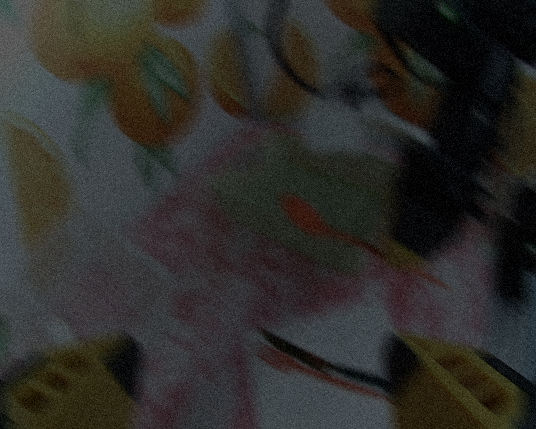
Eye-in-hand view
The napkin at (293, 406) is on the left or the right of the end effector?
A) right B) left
A) right
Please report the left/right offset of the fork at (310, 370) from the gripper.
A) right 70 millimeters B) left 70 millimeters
A) right 70 millimeters
